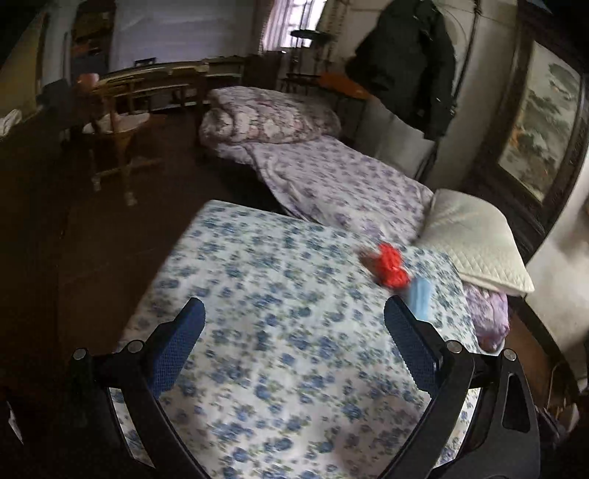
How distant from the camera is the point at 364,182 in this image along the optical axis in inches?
40.08

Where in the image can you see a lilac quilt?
[332,177]

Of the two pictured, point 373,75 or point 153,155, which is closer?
point 373,75

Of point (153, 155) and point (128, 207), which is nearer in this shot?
point (128, 207)

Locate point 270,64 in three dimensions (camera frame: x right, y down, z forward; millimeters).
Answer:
(-303, -2112, 2201)

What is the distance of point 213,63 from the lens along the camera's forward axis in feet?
7.580

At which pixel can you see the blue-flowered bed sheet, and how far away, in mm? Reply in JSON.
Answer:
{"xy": [279, 331], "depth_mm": 235}

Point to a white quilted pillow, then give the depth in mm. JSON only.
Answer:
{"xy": [475, 240], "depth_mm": 514}

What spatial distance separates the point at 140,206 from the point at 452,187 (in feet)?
5.930

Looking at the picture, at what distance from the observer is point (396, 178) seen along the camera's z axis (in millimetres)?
1085

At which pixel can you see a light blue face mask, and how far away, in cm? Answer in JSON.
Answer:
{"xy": [422, 299], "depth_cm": 25.7}

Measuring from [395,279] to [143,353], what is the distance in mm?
303

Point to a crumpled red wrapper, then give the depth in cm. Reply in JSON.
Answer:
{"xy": [391, 265], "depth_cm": 30.1}

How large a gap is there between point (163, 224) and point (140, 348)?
1.126m

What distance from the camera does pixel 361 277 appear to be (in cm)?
31.6

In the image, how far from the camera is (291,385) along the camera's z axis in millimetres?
191

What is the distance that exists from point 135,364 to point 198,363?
0.163 metres

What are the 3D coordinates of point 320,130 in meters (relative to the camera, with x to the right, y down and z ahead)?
(0.162, -0.658, 1.304)

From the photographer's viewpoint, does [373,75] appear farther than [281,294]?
Yes

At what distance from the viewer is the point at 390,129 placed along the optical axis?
129.3cm

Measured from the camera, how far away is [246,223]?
1.156 ft

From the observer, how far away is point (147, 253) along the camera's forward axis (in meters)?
0.864
